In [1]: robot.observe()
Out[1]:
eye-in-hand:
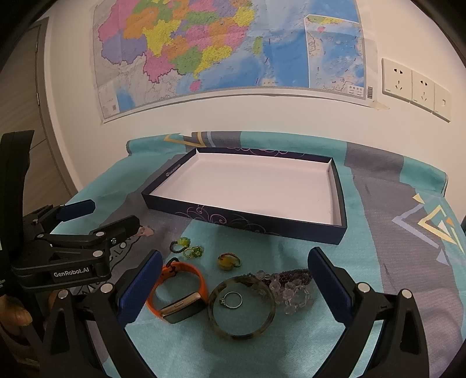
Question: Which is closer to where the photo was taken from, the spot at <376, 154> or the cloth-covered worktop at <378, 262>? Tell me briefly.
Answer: Looks like the cloth-covered worktop at <378, 262>.

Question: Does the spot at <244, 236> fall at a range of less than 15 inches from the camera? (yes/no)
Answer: yes

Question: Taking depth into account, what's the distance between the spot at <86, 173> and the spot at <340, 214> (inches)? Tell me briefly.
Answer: About 52.9 inches.

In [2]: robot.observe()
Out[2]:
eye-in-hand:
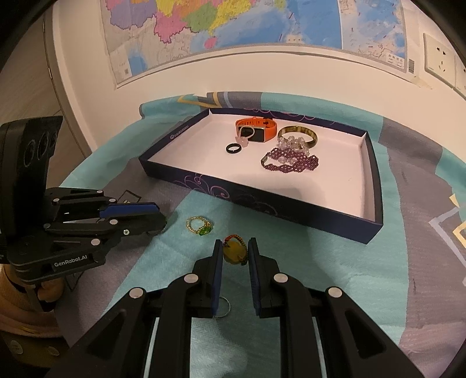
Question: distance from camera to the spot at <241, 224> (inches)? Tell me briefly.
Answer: 6.6 inches or so.

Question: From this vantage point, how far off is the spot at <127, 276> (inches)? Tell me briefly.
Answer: Depth: 5.6 inches.

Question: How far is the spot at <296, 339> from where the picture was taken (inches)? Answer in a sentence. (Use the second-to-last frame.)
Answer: Its depth is about 4.4 inches.

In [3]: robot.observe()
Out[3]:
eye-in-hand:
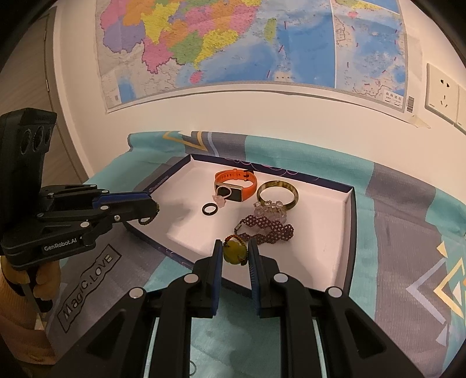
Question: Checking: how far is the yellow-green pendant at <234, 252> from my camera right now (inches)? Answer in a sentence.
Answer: The yellow-green pendant at <234, 252> sits about 4.7 inches away.

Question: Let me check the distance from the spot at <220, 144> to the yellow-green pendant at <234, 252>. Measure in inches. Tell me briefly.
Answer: About 11.9 inches apart.

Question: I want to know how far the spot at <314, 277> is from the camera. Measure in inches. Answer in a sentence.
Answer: It's roughly 6.5 inches from the lens.

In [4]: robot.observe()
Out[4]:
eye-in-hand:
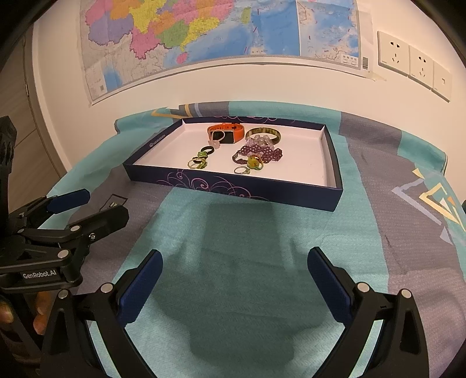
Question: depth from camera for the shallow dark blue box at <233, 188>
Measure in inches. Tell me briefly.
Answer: Estimated at 7.7 inches.

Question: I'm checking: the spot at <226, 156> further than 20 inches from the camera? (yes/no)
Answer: no

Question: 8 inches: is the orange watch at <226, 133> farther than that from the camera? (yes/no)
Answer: yes

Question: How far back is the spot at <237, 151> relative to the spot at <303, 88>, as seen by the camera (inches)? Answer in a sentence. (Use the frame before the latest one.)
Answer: Depth difference is 4.8 inches.

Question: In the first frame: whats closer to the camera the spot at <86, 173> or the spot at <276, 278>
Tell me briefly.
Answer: The spot at <276, 278>, it seems.

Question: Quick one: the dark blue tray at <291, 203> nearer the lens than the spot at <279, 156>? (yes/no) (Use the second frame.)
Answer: yes

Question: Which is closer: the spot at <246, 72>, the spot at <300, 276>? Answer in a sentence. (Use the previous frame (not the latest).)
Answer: I'd say the spot at <300, 276>.

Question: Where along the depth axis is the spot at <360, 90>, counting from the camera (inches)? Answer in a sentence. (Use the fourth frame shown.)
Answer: I'd estimate 10.1 inches.

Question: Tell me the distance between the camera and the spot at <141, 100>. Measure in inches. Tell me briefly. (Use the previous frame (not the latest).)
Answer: 16.7 inches from the camera.

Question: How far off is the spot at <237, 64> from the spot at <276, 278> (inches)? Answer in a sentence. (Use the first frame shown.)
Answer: The distance is about 16.8 inches.

